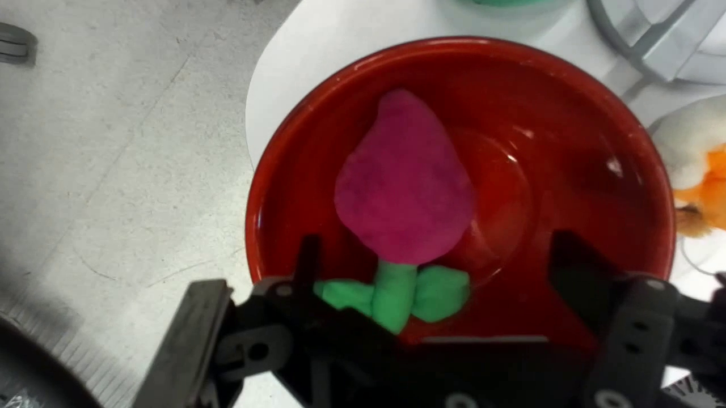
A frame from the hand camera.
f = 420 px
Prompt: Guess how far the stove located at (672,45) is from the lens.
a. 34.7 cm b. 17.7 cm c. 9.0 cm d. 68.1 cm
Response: b

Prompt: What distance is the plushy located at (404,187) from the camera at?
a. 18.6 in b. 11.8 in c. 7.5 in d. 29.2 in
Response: c

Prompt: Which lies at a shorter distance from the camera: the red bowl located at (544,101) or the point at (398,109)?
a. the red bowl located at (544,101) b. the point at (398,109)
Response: a

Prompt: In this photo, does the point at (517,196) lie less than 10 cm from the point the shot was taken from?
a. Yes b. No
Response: b

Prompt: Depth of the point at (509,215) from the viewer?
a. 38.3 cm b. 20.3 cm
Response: b

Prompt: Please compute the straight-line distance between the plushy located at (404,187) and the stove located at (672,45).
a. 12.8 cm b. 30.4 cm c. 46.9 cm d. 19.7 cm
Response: a

